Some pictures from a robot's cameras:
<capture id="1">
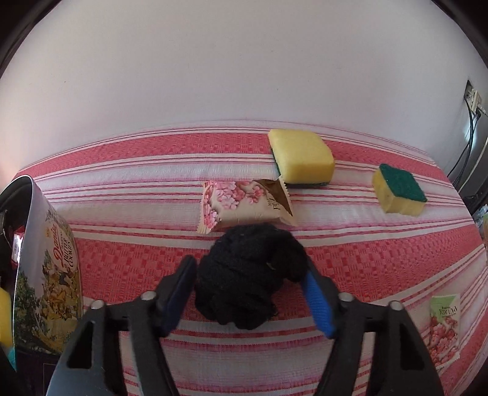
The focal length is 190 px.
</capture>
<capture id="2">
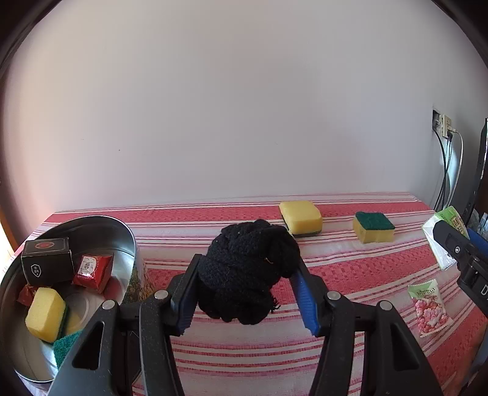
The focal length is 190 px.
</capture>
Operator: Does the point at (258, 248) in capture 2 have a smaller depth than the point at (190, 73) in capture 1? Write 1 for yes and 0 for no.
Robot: 1
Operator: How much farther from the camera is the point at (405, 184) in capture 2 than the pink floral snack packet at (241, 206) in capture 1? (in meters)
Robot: 0.288 m
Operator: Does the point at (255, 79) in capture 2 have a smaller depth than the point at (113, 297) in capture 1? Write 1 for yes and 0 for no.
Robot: 0
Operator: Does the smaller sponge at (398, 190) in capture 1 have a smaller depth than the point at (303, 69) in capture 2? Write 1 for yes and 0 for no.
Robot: 1
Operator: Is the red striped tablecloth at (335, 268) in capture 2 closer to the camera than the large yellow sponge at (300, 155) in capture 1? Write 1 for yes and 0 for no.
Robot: 0
